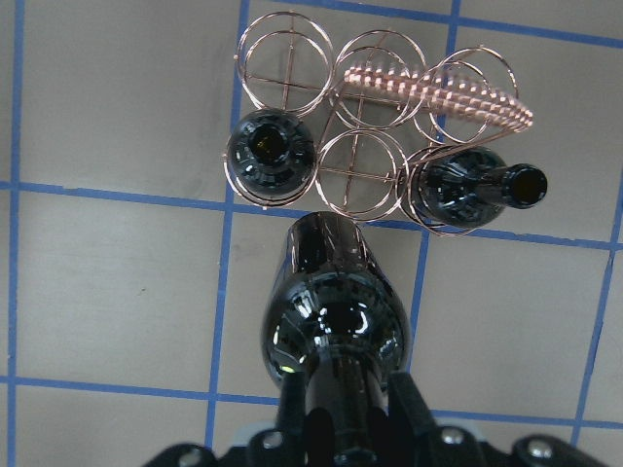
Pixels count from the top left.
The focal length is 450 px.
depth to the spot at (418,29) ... 512 mm
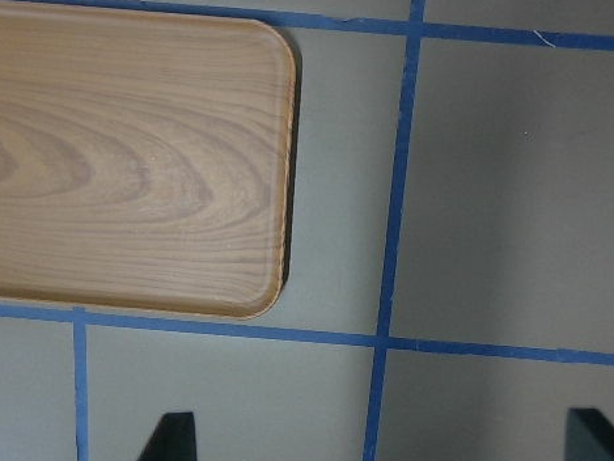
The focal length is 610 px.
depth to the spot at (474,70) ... 426 mm
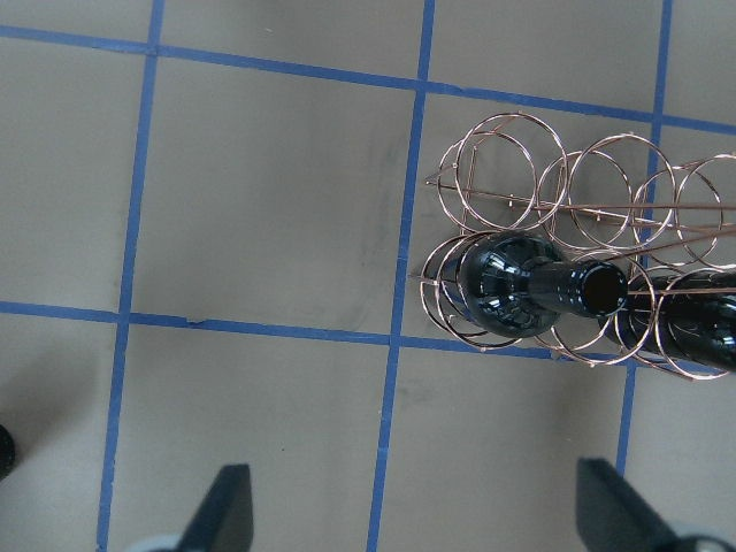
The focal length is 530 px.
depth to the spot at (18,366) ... 469 mm
